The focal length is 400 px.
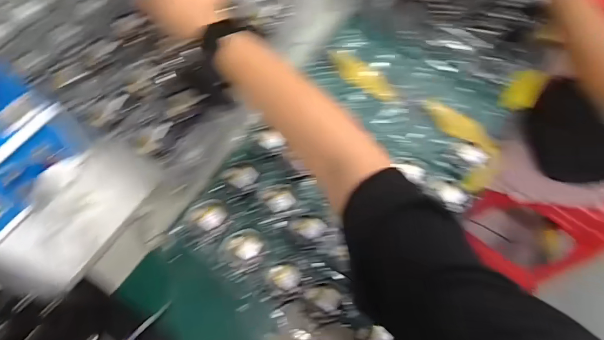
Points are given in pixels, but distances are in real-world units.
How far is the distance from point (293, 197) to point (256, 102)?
0.151 metres

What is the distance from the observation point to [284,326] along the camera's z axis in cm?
44.3

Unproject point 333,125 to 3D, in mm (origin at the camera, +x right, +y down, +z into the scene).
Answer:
(26, -38, 344)

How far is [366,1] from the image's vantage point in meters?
0.614

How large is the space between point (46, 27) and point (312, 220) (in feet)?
1.446

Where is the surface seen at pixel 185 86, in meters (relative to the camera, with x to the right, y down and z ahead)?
(-0.143, -0.101, 0.474)

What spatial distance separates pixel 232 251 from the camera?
0.464 m

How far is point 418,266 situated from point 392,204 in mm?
46

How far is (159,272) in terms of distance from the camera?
1.476 feet

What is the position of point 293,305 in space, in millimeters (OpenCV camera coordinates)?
(-10, 155, 452)

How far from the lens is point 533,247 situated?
1.244 m

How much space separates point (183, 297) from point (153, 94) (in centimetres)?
24.4

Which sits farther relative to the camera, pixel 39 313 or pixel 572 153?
pixel 572 153

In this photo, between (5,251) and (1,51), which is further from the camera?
(1,51)

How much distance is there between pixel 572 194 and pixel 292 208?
72.3 cm

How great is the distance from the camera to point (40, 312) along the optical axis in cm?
26.5

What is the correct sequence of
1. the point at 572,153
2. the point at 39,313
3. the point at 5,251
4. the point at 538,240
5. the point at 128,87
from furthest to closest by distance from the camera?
the point at 538,240 → the point at 572,153 → the point at 128,87 → the point at 5,251 → the point at 39,313

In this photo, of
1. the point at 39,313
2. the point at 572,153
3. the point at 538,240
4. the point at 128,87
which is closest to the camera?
the point at 39,313

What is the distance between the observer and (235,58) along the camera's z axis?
38.6 centimetres

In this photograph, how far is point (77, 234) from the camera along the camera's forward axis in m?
0.439

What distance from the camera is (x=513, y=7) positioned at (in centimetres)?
61.7

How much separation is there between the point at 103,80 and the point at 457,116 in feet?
1.584
